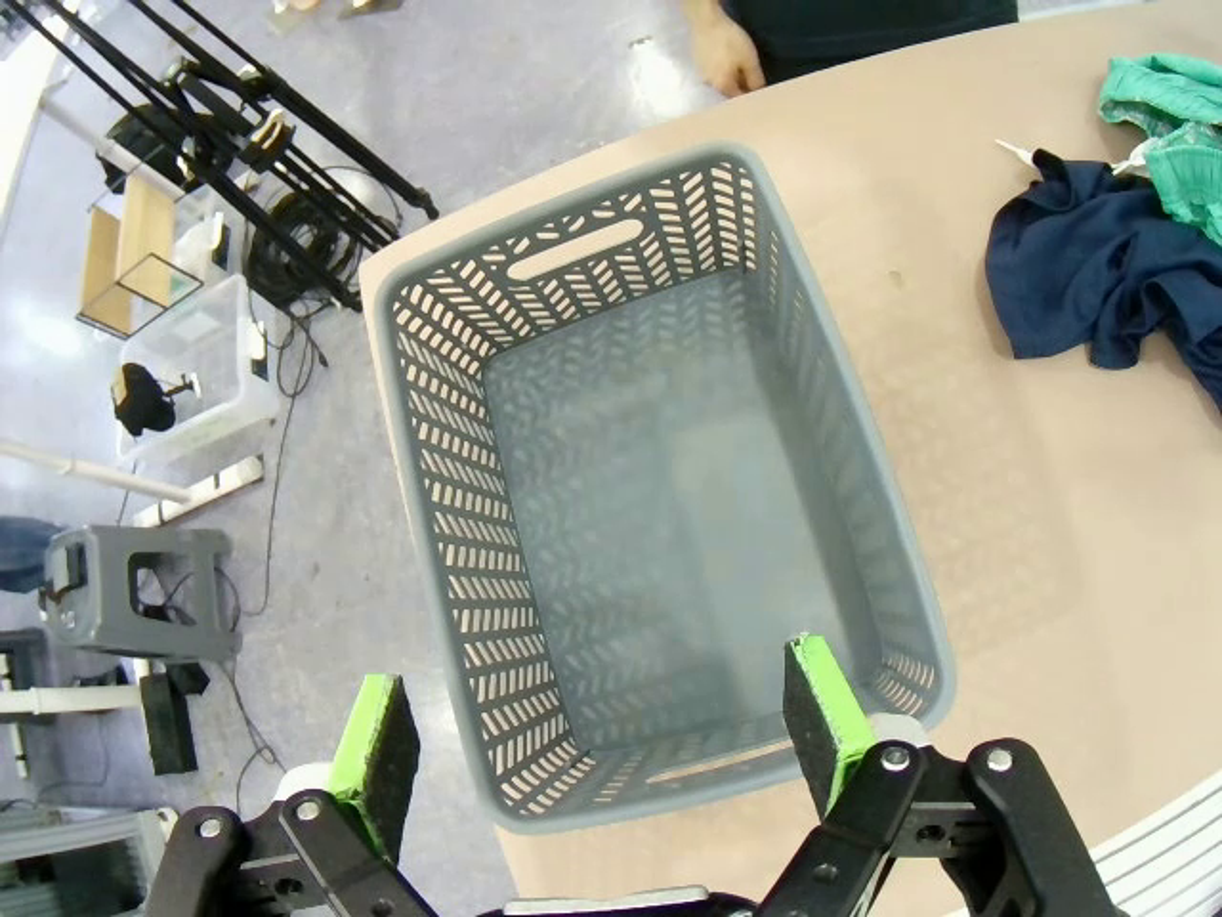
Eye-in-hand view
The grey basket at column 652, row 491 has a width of 0.221 meters.
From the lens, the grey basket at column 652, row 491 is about 0.432 meters away.
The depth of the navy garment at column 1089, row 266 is 0.353 meters.
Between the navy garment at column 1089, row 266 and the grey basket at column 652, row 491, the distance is 0.324 meters.
